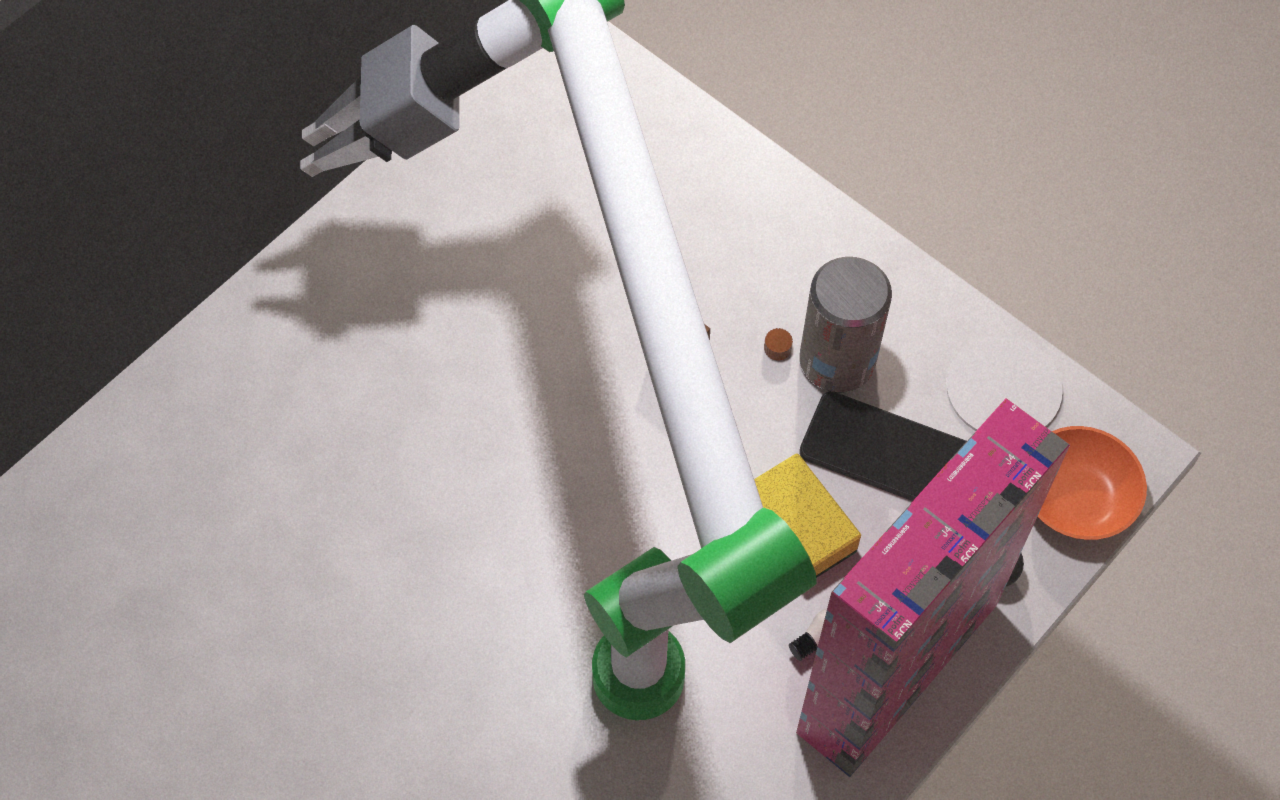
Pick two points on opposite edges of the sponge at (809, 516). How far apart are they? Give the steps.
Physical size: about 9.5 cm
Opposite edges: (773, 467), (842, 560)
Size in pixels = sqrt((842 - 773)^2 + (560 - 467)^2) = 116 px
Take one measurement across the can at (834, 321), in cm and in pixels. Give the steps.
Physical size: about 6.3 cm
Opposite edges: (806, 316), (883, 332)
Size in pixels = sqrt((883 - 806)^2 + (332 - 316)^2) = 79 px
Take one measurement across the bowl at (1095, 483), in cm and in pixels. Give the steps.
Physical size: about 9.4 cm
Opposite edges: (1086, 539), (1104, 431)
Size in pixels = sqrt((1104 - 1086)^2 + (539 - 431)^2) = 109 px
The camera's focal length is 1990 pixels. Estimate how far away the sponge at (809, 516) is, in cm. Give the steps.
Distance = focal length * physical size / size in pixels = 1990 * 9.5 / 116 = 163.0 cm
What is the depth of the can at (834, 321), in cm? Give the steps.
Distance = focal length * physical size / size in pixels = 1990 * 6.3 / 79 = 158.7 cm
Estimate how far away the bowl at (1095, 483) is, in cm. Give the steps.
Distance = focal length * physical size / size in pixels = 1990 * 9.4 / 109 = 171.6 cm
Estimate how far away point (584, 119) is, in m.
1.367
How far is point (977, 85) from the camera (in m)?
2.734
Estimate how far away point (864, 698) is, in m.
1.397
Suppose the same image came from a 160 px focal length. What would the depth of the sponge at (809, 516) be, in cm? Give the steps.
Distance = focal length * physical size / size in pixels = 160 * 9.5 / 116 = 13.1 cm
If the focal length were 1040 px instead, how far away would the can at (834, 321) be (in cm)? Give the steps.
Distance = focal length * physical size / size in pixels = 1040 * 6.3 / 79 = 82.9 cm
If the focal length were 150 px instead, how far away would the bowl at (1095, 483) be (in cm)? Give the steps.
Distance = focal length * physical size / size in pixels = 150 * 9.4 / 109 = 12.9 cm
